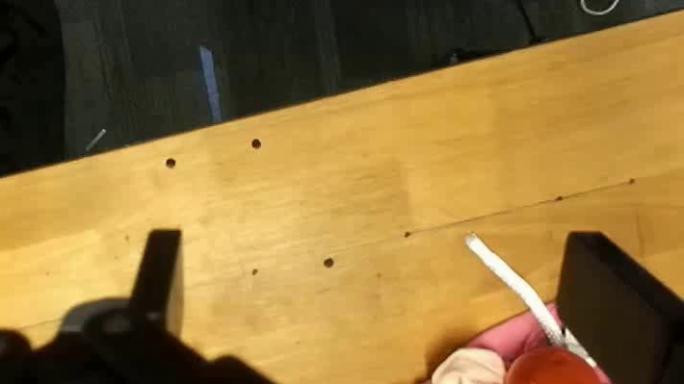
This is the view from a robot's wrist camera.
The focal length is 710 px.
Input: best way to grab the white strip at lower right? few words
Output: pinch gently across its narrow width
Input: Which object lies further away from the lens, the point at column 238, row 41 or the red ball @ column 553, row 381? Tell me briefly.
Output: Probably the point at column 238, row 41.
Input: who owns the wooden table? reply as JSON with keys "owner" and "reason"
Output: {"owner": null, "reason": "can't tell ownership from the photo"}
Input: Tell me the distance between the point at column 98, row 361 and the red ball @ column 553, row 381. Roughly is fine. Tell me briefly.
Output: It comes to 61 centimetres.
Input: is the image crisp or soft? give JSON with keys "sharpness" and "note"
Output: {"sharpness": "soft", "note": "low-res look, fine detail is smeared"}
